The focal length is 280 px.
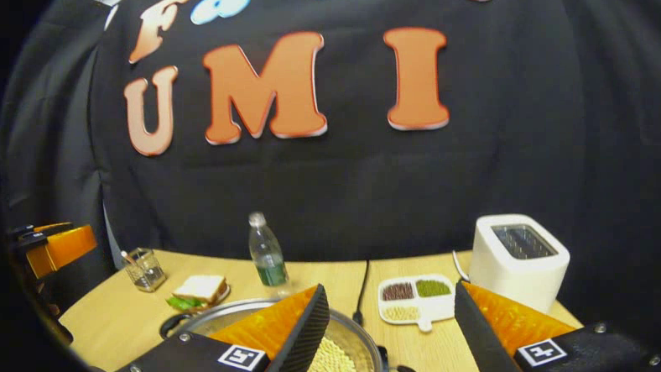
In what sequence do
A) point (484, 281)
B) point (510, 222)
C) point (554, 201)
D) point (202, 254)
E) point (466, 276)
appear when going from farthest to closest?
1. point (202, 254)
2. point (554, 201)
3. point (466, 276)
4. point (510, 222)
5. point (484, 281)

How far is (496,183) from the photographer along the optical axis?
629mm

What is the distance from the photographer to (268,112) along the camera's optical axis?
0.654 m

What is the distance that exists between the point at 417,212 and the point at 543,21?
760 millimetres

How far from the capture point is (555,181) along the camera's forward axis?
1.911 feet

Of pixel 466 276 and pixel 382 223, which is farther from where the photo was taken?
pixel 382 223

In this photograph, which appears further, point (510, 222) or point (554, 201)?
point (554, 201)

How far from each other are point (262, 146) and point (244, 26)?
389 mm

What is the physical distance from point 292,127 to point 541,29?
2.548ft

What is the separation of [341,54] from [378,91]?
142mm

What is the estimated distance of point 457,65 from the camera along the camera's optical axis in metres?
0.545

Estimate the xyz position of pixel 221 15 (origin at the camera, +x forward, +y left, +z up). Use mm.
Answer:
(575, 359, 537)

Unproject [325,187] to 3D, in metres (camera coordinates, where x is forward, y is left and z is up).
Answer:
(0.716, 0.013, -0.005)

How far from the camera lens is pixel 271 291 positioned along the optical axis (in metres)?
0.552

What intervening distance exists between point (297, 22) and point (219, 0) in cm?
30.6

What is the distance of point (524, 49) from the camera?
1.586 ft

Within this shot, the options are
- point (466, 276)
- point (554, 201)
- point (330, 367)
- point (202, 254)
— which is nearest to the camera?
point (330, 367)

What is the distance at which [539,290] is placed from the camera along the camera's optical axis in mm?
290

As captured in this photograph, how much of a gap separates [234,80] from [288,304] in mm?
682

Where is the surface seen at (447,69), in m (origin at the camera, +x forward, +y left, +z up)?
(0.553, -0.275, 0.327)

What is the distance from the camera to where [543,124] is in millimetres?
541

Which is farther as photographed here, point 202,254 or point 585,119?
point 202,254

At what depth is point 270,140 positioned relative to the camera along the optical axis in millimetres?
693
